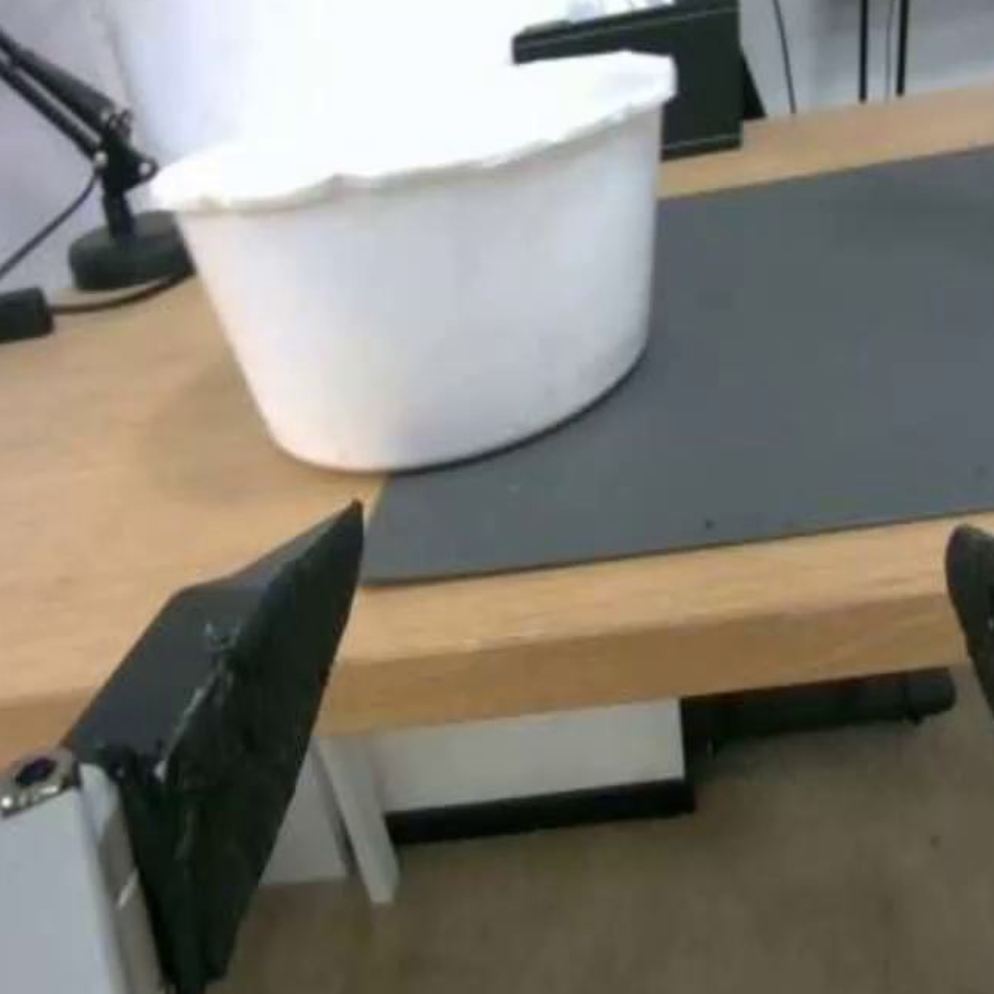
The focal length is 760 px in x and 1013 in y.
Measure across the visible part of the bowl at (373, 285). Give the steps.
Real span ~ 18.4 cm
Edges: (219, 320), (654, 224)
Span in the image = sqrt((654 - 219)**2 + (320 - 224)**2) = 445 px
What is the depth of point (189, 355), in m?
0.482
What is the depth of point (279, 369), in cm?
30.9
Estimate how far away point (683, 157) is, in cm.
69.3
